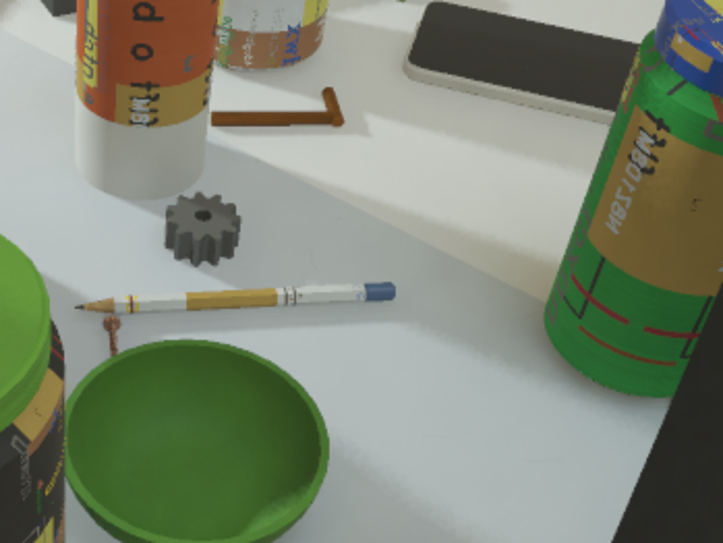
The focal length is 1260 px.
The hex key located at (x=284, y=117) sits 0.614 m from the camera.
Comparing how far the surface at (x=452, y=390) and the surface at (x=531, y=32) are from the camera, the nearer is the surface at (x=452, y=390).
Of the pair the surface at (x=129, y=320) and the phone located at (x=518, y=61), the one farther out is the phone located at (x=518, y=61).
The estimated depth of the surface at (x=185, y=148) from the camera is 0.551 m.
